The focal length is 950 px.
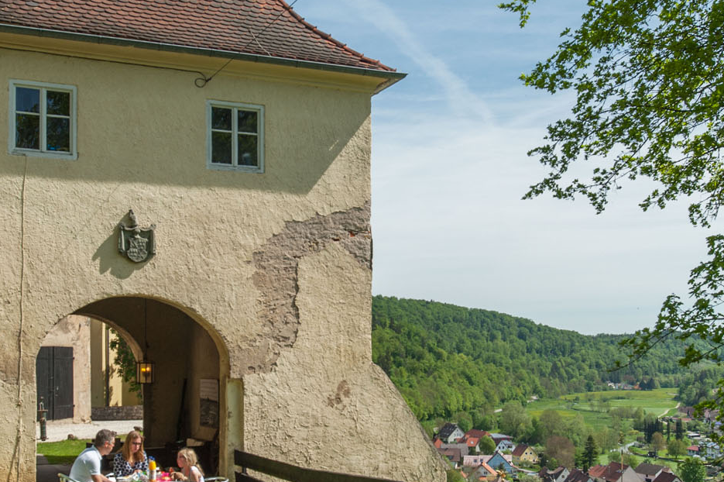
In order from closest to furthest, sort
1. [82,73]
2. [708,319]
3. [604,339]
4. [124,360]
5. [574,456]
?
[708,319]
[82,73]
[124,360]
[574,456]
[604,339]

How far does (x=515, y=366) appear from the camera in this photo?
44.0 metres

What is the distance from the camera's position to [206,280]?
46.5 ft

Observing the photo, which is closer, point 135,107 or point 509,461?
point 135,107

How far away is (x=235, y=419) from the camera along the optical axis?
14.4 metres

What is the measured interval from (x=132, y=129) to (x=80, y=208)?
1.40 m

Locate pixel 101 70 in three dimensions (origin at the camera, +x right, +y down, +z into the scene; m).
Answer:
(-3.81, -2.49, 13.64)

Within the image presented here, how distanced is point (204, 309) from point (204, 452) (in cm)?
350

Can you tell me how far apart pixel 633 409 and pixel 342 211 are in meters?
27.2

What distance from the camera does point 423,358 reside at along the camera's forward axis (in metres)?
34.5

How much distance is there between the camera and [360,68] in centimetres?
1520

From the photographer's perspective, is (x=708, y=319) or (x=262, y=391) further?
(x=262, y=391)

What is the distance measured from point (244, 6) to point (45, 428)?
656 inches

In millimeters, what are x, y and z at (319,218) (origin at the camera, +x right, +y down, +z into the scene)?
(-689, -374, 15217)

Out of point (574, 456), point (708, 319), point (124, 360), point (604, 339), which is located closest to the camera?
point (708, 319)

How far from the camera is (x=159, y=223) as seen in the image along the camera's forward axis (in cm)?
1386

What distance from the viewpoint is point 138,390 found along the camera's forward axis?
788 inches

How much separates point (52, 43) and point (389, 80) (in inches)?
213

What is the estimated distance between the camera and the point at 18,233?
1291 cm

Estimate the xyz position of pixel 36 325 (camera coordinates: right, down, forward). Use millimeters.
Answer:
(-4458, 1143, 13002)

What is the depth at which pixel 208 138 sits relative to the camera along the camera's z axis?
14.4 m

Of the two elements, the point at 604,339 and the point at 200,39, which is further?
the point at 604,339

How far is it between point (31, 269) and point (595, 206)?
752cm
